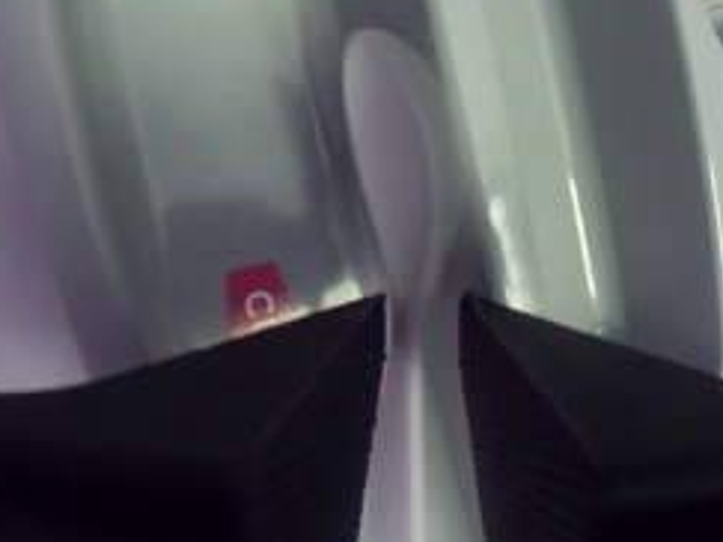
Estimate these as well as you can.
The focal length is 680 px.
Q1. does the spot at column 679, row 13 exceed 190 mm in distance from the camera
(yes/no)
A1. No

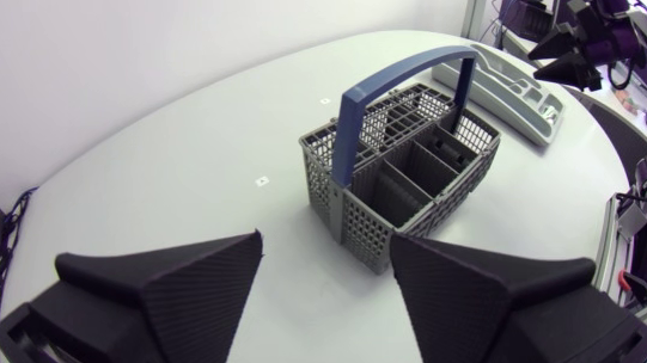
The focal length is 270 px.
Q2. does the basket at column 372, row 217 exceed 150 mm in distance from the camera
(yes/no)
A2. Yes

